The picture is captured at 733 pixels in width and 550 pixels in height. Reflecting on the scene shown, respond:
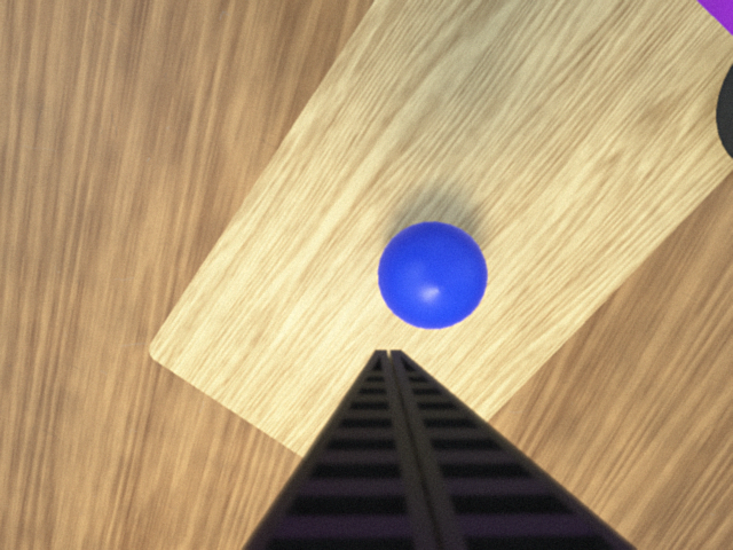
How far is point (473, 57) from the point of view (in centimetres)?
19.1

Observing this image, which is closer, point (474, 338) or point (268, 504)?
point (474, 338)

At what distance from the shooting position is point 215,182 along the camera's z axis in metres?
0.211

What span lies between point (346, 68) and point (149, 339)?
23.5cm

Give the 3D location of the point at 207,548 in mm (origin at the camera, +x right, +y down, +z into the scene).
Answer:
(-139, 239, 276)

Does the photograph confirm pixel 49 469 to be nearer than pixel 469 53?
No

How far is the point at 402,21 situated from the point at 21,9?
0.765 ft

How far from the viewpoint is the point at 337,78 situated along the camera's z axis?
0.641 ft

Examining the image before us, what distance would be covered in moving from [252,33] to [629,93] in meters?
0.233

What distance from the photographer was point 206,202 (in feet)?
0.702

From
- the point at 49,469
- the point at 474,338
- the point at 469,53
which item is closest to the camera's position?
the point at 469,53

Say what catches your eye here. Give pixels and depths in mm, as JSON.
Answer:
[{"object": "ball", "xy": [432, 275], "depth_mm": 156}]

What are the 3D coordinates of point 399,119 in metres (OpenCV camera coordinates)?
(0.021, -0.098, 0.199)

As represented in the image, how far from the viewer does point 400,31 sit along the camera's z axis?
0.621ft

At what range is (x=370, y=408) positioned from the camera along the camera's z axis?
0.067 meters

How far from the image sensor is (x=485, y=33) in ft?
0.617

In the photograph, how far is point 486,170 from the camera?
0.669ft

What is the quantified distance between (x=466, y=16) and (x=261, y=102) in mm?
134
